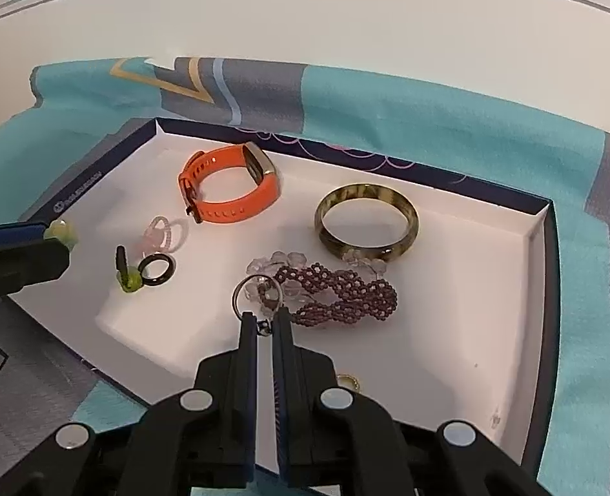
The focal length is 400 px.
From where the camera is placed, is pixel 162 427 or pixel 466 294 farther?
pixel 466 294

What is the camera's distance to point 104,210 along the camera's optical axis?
256 millimetres

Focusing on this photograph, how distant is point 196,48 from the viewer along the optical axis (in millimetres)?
345

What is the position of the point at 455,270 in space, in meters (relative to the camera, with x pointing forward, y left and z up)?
(0.208, -0.083, -0.013)

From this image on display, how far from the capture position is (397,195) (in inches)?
9.43

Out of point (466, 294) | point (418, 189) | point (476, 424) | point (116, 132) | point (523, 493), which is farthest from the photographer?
point (116, 132)

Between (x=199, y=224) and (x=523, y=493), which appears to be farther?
(x=199, y=224)

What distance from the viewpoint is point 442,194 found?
229 millimetres

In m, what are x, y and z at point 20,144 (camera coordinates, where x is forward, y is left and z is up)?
(0.354, 0.319, 0.115)

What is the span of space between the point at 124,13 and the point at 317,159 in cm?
29.5

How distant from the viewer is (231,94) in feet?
1.13

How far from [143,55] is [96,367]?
0.36 meters

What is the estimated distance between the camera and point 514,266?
20.7 cm

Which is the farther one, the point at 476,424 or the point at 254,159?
the point at 254,159

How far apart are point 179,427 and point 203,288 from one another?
144mm

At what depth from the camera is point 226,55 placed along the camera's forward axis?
1.112 ft

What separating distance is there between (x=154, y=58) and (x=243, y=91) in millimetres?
121

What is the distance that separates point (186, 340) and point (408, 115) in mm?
226

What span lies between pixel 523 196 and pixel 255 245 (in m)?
0.16

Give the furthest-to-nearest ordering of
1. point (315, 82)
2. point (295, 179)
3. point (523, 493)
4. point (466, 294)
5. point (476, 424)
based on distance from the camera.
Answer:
point (315, 82) > point (295, 179) > point (466, 294) > point (476, 424) > point (523, 493)

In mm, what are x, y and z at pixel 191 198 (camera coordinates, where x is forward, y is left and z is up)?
(234, 69, 30)

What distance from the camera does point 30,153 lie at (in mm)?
335

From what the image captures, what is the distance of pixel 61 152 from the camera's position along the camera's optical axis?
0.33 meters
